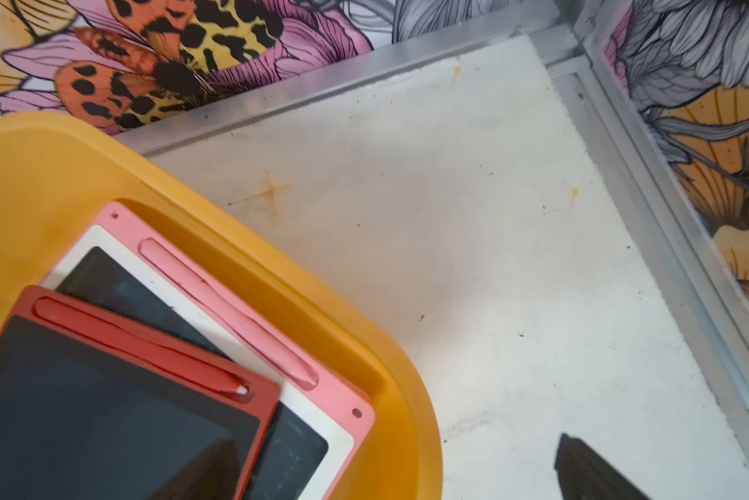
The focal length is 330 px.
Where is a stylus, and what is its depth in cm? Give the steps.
Location: (255, 337)
Edge pixels: (140, 242), (316, 385)
Span in pixels = √((316 - 140)² + (385 - 242)²) = 227 px
Actual span ≈ 12.7 cm
Distance = focal length · actual span / span in pixels = 330 · 12.7 / 227 = 18.5 cm
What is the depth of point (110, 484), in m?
0.162
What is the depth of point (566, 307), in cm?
19.8
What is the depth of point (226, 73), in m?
0.244
